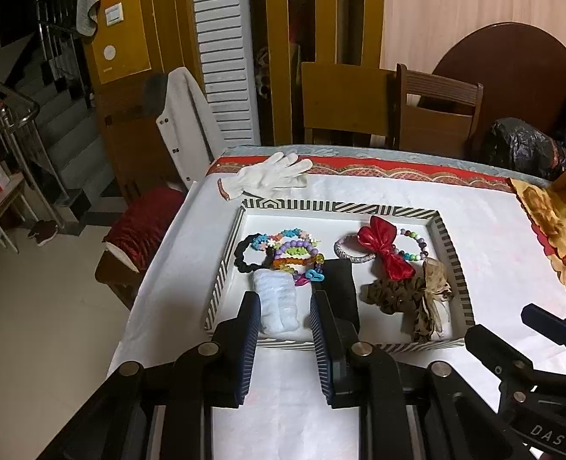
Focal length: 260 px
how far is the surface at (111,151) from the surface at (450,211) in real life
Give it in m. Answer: 1.154 metres.
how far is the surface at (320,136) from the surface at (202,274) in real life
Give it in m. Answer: 0.865 metres.
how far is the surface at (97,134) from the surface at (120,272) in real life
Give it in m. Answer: 2.087 metres.
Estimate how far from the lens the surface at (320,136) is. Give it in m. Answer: 1.051 metres.
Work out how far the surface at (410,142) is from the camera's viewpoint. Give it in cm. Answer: 87.6 centimetres.
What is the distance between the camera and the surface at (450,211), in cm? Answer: 44.4 centimetres.
